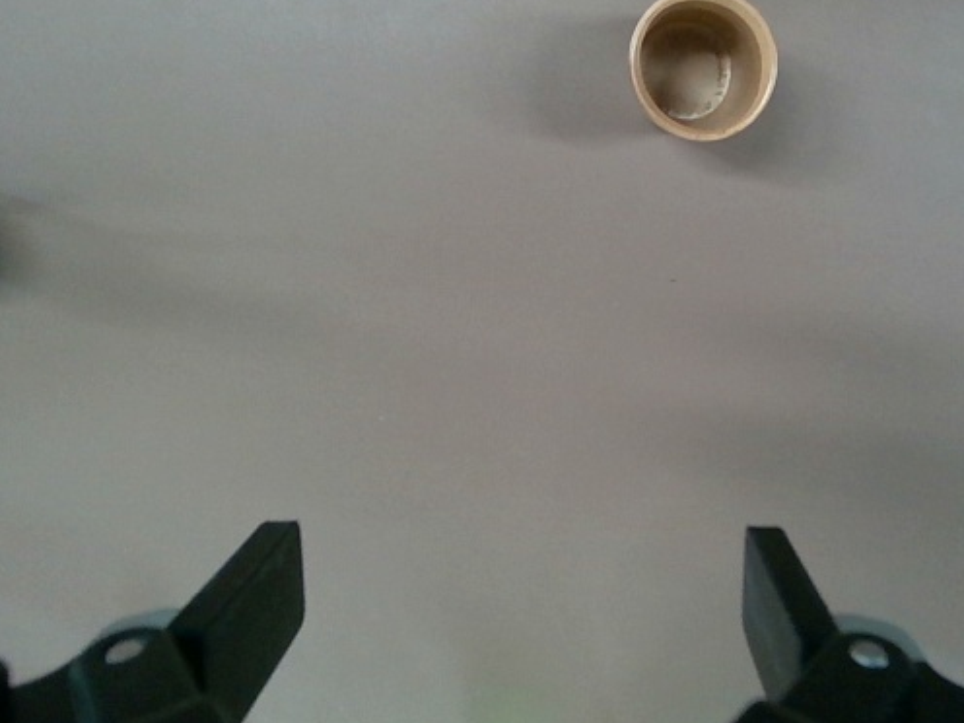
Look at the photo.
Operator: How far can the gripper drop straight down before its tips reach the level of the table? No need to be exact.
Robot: 407 mm
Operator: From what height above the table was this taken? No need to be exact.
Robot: 553 mm
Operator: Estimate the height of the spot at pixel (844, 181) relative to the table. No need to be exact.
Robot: 0 mm
